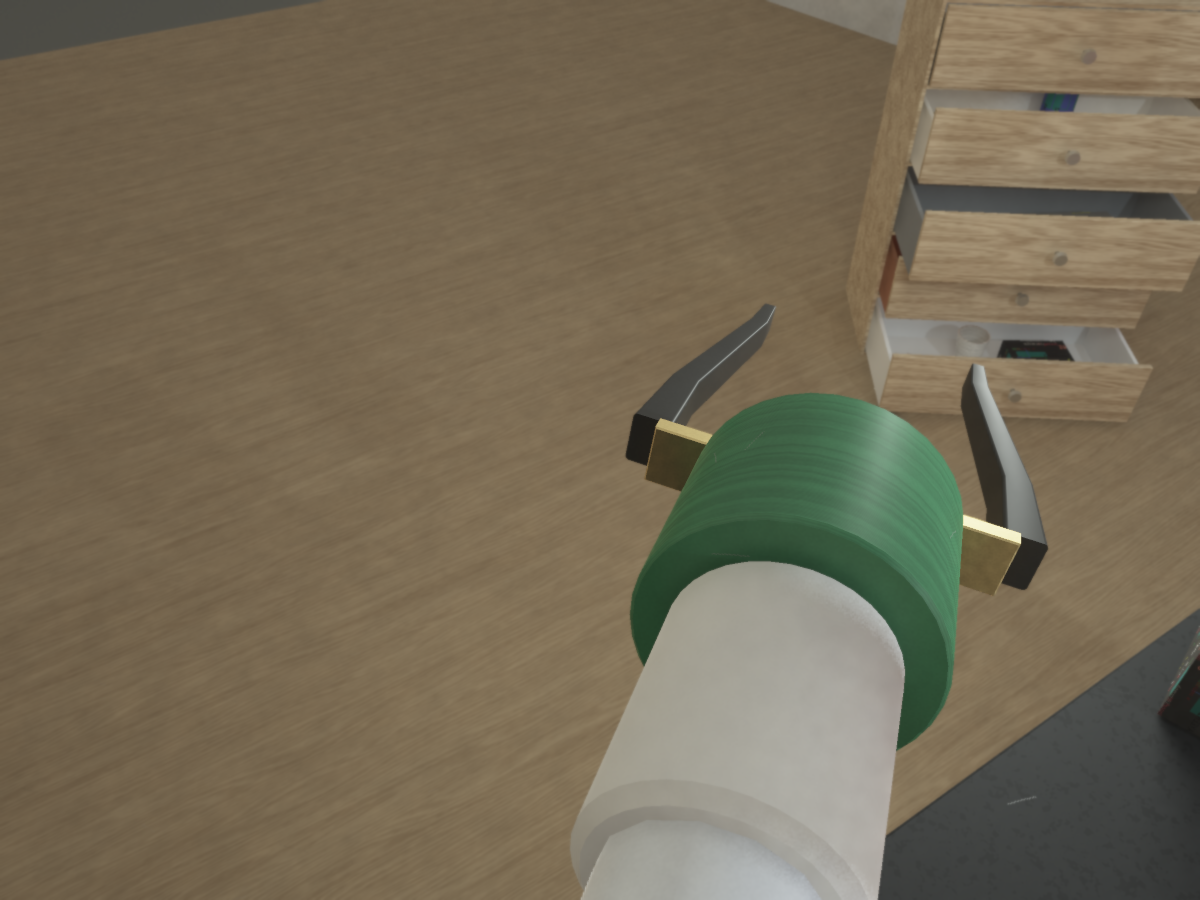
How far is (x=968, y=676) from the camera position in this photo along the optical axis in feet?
5.528

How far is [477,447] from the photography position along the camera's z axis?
209.9 cm

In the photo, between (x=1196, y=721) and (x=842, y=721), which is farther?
(x=1196, y=721)

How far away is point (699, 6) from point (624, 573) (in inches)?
122.99

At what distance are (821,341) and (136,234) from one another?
1.878m

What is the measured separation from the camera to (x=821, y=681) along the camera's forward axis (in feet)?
0.625

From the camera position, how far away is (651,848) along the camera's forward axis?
16.6cm

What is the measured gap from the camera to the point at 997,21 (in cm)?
182.1

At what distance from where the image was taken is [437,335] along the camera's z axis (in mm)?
2395

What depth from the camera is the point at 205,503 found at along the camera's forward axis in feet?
6.457

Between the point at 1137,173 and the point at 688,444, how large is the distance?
1.994m

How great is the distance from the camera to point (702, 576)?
227 millimetres

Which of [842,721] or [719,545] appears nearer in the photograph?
[842,721]

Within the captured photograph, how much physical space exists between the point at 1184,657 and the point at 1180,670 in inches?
1.10

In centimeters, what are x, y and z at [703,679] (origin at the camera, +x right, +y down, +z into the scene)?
(2.0, 4.4, 19.0)

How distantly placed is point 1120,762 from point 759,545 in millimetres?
521

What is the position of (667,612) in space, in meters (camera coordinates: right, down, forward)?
(0.016, 0.040, 0.241)

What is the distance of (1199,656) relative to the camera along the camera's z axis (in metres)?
0.600

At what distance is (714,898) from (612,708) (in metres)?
1.517

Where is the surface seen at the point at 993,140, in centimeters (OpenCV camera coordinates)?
(75.3, -59.2, 189.0)

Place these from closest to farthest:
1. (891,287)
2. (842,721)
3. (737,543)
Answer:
(842,721), (737,543), (891,287)

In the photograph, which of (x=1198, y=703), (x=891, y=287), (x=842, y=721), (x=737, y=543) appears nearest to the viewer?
(x=842, y=721)
